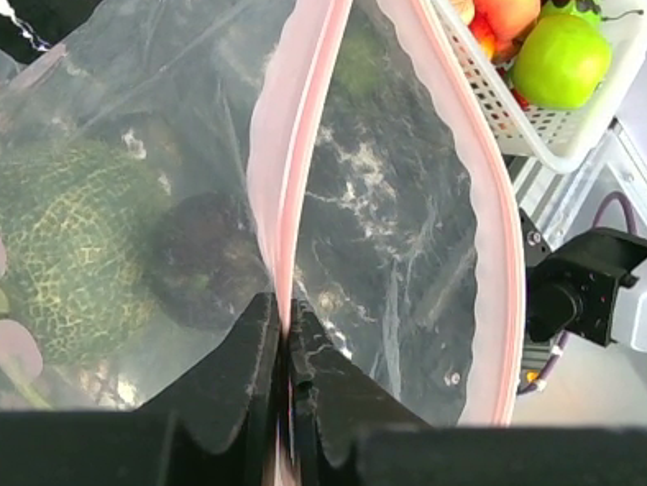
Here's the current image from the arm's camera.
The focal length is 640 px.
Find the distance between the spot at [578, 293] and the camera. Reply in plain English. Depth: 19.1 inches.
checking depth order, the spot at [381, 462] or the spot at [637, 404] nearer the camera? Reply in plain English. The spot at [381, 462] is closer.
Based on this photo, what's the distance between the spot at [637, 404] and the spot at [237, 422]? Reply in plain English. Estimated: 29.9 inches.
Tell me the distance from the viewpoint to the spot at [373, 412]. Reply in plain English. Around 3.3 inches.
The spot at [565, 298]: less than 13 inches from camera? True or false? False
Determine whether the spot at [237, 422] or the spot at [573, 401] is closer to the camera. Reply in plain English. The spot at [237, 422], it seems.
